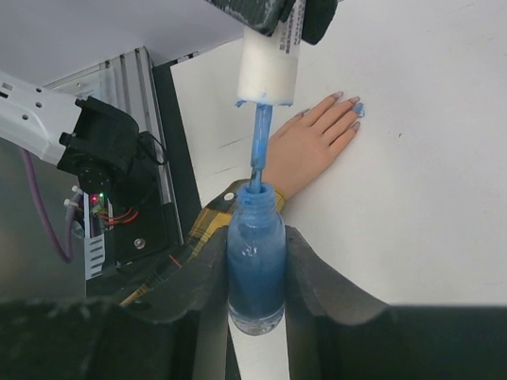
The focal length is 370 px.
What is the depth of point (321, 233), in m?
0.427
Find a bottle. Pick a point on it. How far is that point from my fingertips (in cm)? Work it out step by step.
Where the fingertips would meet: at (257, 237), depth ≈ 14.9 cm
Bottle: at (256, 254), depth ≈ 11.3 cm
Forward = object depth - fingertip depth = 11.3 - 14.9 = -3.6 cm
Right of the fingertips ≈ 0.0 cm
Down from the fingertips ≈ 0.1 cm
Total distance = √(forward² + right² + down²) = √((-3.6)² + 0.0² + 0.1²) = 3.6 cm
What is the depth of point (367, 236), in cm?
41.3
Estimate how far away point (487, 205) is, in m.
0.401
